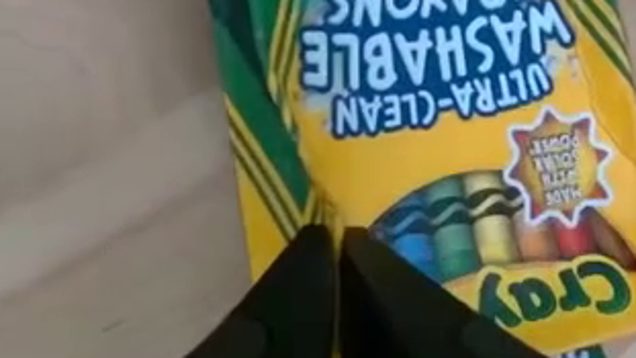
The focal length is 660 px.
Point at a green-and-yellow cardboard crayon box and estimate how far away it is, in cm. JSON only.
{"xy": [436, 115], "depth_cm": 11.1}
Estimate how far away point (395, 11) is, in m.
0.11
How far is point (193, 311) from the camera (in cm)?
12.1
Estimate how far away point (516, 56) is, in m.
0.12
